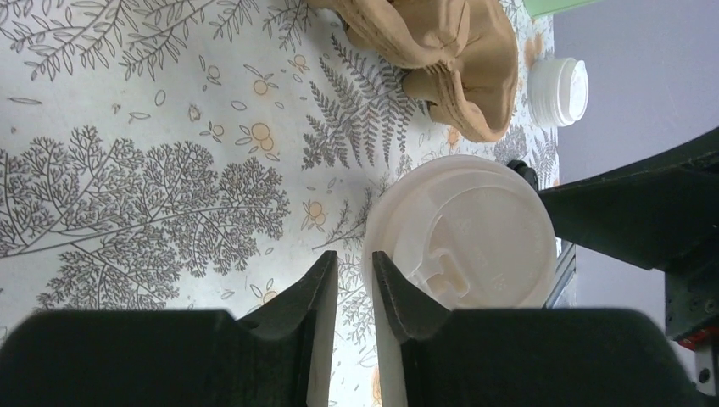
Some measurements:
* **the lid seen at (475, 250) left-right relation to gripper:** Right.
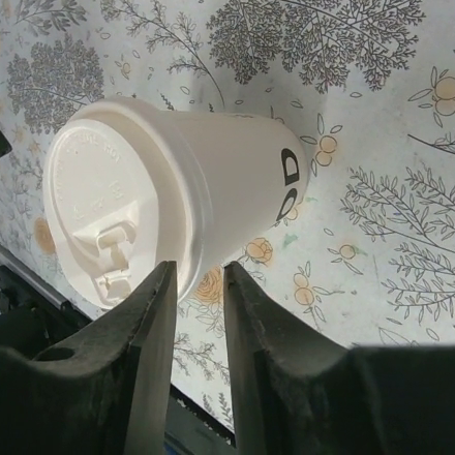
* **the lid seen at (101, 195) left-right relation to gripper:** Left.
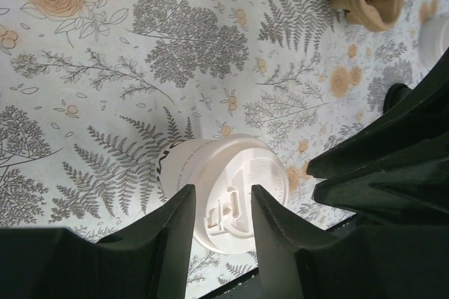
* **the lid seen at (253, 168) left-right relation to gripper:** Right.
